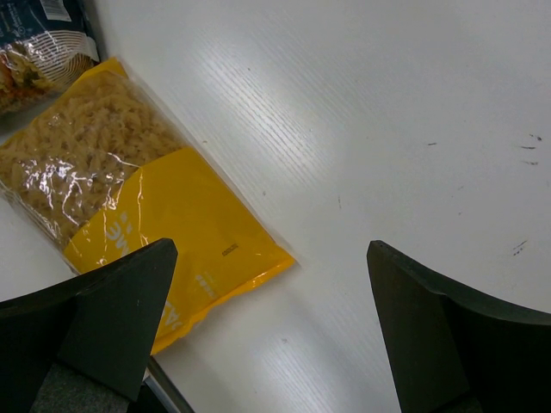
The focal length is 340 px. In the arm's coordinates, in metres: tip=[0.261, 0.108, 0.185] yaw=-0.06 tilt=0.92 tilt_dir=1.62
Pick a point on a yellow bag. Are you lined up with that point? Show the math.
Yellow bag: pixel (129, 198)
Where the gripper would land if lowered straight down: (303, 232)
Error right in the image ≈ -0.143 m
Error up in the image ≈ 0.029 m
Image right, in the arm's axes = (cos(yaw), sin(yaw)) = (cos(-0.06), sin(-0.06)) = (0.998, -0.060)
Image up, in the arm's axes = (-sin(yaw), cos(yaw)) = (0.060, 0.998)
Move = error right · image right + error up · image up = -0.143 · (0.998, -0.060) + 0.029 · (0.060, 0.998) = (-0.141, 0.038) m
Goal = tip + move = (0.261, 0.108) + (-0.141, 0.038) = (0.120, 0.146) m
Length of the move = √((-0.141)² + 0.038²) = 0.146 m
Lined up (within 0.02 m)? 0.146 ≥ 0.02, so no
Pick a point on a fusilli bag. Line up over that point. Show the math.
Fusilli bag: pixel (39, 43)
Where the gripper would land if lowered straight down: (303, 232)
Error right in the image ≈ -0.241 m
Error up in the image ≈ 0.174 m
Image right, in the arm's axes = (cos(yaw), sin(yaw)) = (cos(-0.06), sin(-0.06)) = (0.998, -0.060)
Image up, in the arm's axes = (-sin(yaw), cos(yaw)) = (0.060, 0.998)
Move = error right · image right + error up · image up = -0.241 · (0.998, -0.060) + 0.174 · (0.060, 0.998) = (-0.230, 0.188) m
Goal = tip + move = (0.261, 0.108) + (-0.230, 0.188) = (0.031, 0.296) m
Length of the move = √((-0.230)² + 0.188²) = 0.297 m
Lined up to begin with (within 0.02 m)? 0.297 ≥ 0.02, so no
